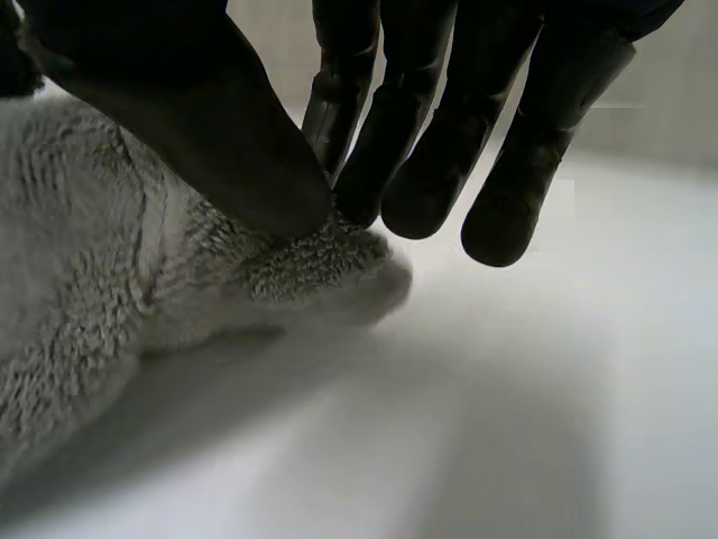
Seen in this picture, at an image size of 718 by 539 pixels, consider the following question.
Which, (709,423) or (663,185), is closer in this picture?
(709,423)

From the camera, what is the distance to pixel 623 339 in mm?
269

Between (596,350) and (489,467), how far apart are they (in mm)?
108

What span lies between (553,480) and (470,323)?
0.101 meters

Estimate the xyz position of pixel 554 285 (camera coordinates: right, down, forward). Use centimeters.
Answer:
(14.2, 1.4, 31.3)

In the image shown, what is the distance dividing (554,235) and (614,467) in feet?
0.705

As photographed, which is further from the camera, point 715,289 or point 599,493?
point 715,289

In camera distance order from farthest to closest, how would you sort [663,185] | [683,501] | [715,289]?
1. [663,185]
2. [715,289]
3. [683,501]

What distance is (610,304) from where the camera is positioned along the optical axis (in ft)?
0.970

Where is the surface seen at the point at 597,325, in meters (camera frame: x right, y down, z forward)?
(0.154, 0.038, 0.279)

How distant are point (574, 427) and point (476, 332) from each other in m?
0.075

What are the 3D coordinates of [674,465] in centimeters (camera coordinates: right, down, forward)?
(14.8, 9.3, 20.3)

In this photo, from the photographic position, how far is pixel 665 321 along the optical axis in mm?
282

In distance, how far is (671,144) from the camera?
0.517m

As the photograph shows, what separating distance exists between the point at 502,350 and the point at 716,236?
0.867 feet

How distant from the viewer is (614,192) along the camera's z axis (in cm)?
45.5

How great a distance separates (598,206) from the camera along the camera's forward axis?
0.426m

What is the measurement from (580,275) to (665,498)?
0.166 metres

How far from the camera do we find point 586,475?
20.1cm

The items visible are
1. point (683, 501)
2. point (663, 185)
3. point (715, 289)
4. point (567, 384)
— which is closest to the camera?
point (683, 501)

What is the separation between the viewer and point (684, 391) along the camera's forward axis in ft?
0.777

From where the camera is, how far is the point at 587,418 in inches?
8.76

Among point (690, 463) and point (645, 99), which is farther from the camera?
point (645, 99)
